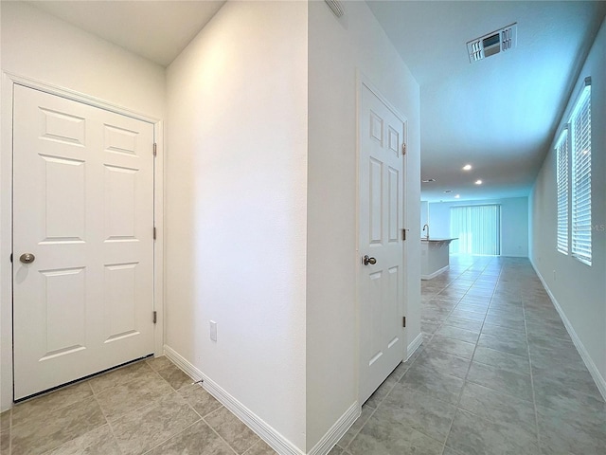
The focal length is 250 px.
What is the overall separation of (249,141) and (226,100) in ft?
1.36

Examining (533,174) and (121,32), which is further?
(533,174)

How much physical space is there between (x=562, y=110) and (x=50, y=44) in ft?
16.6

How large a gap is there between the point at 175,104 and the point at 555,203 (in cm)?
565

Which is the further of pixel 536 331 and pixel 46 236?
pixel 536 331

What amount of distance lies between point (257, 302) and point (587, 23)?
9.53 feet

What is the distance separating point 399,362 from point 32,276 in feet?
9.04

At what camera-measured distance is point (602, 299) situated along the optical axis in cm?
184

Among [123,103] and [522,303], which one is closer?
[123,103]

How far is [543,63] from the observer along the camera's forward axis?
7.14 feet

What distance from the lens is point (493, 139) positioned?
13.2 ft

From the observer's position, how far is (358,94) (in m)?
1.52

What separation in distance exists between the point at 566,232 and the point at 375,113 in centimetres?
335

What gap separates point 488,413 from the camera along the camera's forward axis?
5.04 feet

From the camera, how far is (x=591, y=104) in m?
2.07

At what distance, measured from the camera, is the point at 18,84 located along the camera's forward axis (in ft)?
5.39

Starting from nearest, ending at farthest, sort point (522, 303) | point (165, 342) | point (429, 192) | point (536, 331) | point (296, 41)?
1. point (296, 41)
2. point (165, 342)
3. point (536, 331)
4. point (522, 303)
5. point (429, 192)

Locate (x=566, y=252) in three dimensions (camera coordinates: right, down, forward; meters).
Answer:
(3.29, 0.31, 3.15)

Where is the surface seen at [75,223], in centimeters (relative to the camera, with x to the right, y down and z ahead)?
(-167, -3, 185)

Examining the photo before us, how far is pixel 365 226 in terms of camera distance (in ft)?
5.19

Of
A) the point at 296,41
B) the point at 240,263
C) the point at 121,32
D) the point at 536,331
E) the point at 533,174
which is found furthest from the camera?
the point at 533,174

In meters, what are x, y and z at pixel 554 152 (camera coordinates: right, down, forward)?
(4.08, -1.22, 4.09)

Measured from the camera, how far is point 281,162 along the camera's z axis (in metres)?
1.27
